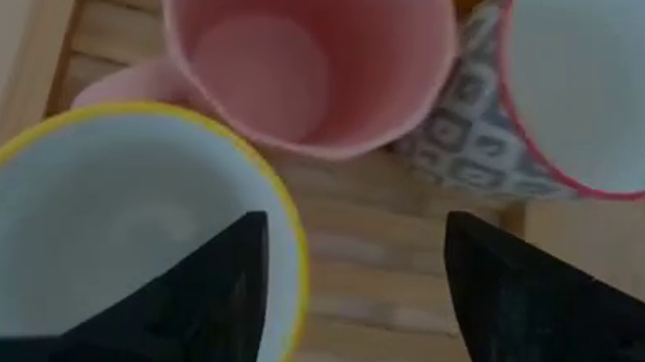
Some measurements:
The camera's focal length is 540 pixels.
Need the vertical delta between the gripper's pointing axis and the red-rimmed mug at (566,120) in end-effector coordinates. 0.6 centimeters up
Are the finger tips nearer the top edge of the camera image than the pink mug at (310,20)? no
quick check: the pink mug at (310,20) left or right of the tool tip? left
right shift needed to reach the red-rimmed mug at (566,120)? yes
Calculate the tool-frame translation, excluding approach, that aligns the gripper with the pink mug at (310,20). 1.3 centimeters left, 2.7 centimeters up
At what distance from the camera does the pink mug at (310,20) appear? about 23.5 centimeters
